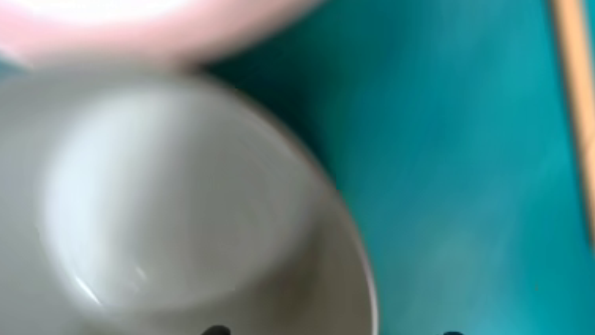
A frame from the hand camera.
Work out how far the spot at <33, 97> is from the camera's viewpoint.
130 mm
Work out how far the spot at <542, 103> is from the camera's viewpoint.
140 mm
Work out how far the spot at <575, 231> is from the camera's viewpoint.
151 mm
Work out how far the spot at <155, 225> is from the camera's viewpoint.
167 mm
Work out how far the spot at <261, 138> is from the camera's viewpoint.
148 mm
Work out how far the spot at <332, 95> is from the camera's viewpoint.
148 mm
